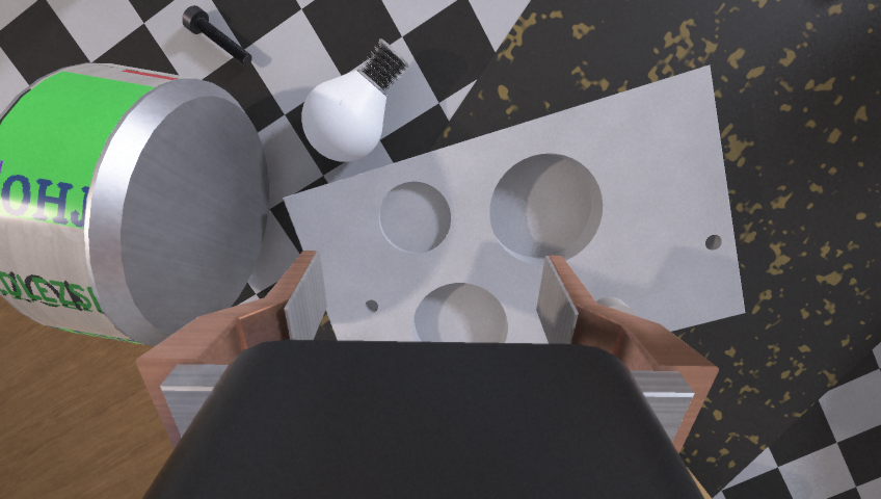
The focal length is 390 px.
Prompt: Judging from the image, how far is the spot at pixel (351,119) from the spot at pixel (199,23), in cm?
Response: 7.5 centimeters

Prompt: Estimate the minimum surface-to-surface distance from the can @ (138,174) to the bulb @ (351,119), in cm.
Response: 1.7 centimeters

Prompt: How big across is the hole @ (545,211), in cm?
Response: 4.3 centimeters

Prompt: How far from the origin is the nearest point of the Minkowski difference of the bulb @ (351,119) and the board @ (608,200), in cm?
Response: 0.5 centimeters

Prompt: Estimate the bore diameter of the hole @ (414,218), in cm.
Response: 2.8 centimeters

